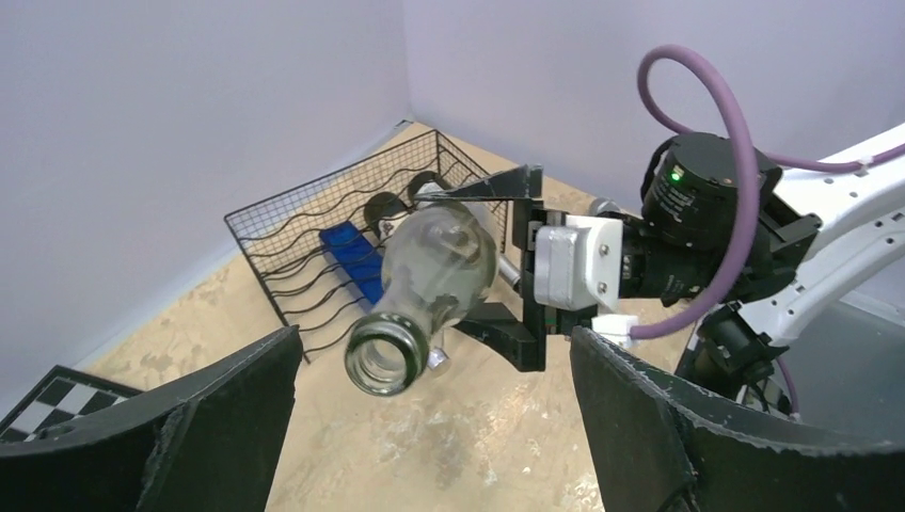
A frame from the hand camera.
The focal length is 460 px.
camera to the bottle @ (438, 271) distance pls
Measure in millimeters. -> 244 millimeters
